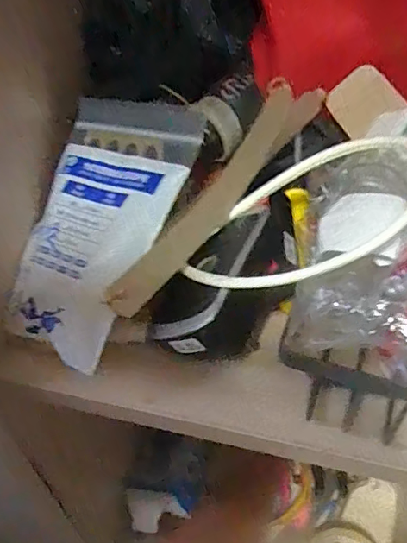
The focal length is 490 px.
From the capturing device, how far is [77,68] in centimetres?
28.6

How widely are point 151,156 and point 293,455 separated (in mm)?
171

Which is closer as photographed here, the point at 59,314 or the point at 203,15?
the point at 59,314

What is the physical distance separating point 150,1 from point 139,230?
13.7cm

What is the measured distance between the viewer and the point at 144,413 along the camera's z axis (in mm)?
256

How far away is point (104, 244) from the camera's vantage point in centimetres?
25.0

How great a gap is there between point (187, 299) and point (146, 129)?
0.093 metres

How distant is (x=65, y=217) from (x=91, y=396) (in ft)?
0.321

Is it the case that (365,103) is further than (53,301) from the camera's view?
Yes

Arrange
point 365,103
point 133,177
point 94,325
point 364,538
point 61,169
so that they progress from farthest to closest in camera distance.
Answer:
point 364,538, point 365,103, point 61,169, point 133,177, point 94,325

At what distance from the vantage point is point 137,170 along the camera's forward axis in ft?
0.877

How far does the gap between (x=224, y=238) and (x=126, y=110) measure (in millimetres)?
87

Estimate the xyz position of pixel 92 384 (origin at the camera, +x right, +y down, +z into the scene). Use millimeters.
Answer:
(-63, 63, 267)

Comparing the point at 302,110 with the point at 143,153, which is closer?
the point at 143,153

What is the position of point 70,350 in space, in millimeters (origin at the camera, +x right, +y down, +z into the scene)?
(-67, 40, 244)

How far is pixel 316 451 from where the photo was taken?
0.772ft

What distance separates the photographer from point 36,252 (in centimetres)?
27.4

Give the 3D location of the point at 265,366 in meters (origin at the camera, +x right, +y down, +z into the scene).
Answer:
(0.034, 0.053, 0.269)

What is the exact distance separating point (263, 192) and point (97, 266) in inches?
3.98

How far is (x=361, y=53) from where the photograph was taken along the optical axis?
356 mm

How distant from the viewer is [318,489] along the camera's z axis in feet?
1.985

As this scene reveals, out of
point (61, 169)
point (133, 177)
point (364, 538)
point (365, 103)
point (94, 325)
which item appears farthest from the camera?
point (364, 538)

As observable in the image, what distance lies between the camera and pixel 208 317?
23.1cm
